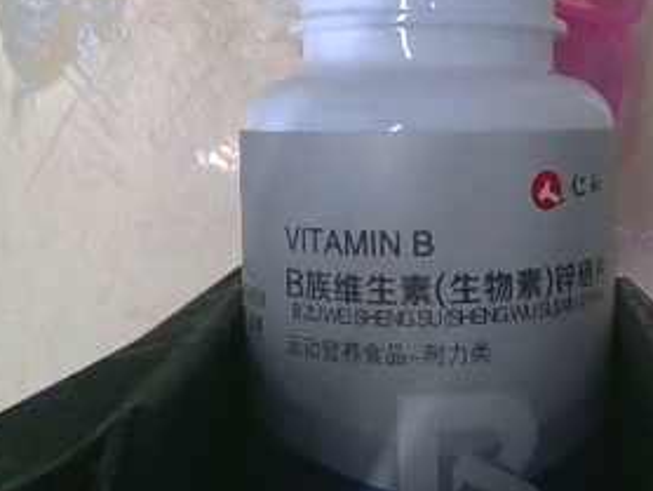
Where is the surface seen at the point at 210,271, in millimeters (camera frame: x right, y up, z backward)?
(-27, -6, -235)

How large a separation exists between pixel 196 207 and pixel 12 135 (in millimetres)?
54

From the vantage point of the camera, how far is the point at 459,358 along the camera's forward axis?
0.10 metres

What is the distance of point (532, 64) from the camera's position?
0.11m

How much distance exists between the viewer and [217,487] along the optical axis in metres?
0.12

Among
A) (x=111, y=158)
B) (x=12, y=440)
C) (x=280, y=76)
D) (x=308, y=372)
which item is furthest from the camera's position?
(x=111, y=158)

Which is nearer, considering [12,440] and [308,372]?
[12,440]

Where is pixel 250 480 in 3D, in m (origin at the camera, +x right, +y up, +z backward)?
(-0.009, -0.030, -0.126)

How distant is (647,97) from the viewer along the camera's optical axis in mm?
171

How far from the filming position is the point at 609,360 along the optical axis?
0.12 meters

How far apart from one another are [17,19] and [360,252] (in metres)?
0.16

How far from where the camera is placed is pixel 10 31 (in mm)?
235

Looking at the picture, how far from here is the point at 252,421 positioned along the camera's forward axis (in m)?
0.12

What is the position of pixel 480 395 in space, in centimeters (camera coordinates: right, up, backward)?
(1.8, -1.7, -10.5)

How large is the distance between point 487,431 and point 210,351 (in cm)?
3.4

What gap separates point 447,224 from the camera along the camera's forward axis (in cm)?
10.2

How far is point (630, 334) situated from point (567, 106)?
3.1 cm

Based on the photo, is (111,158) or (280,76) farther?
(111,158)

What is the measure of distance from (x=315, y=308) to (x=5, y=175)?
168mm

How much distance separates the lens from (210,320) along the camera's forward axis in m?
0.12

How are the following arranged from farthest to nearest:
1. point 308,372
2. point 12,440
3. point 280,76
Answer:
point 280,76, point 308,372, point 12,440

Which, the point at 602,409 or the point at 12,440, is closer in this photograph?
the point at 12,440

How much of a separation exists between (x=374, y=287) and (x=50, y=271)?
17.2 centimetres
